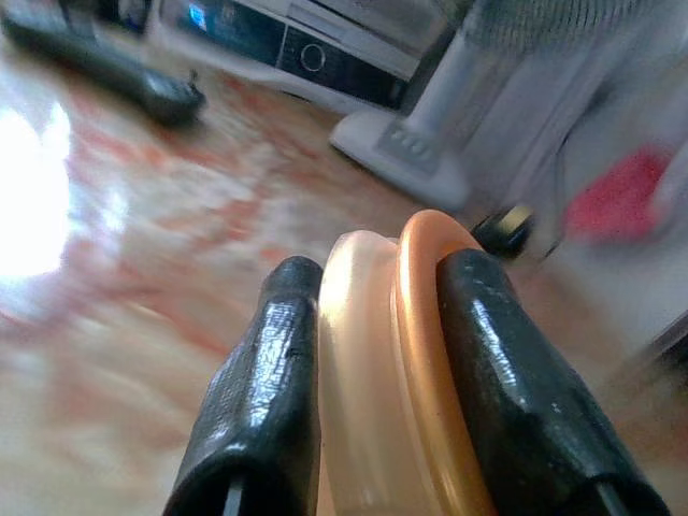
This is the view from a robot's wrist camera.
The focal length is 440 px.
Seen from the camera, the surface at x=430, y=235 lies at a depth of 0.098 m.
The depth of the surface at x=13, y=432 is 0.169 m.
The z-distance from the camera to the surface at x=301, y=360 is 0.066 m.
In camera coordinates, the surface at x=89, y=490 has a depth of 0.165 m.
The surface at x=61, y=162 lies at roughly 0.325 m from the camera.
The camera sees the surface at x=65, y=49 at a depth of 0.434 m.
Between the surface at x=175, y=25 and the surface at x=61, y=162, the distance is 0.571 m.
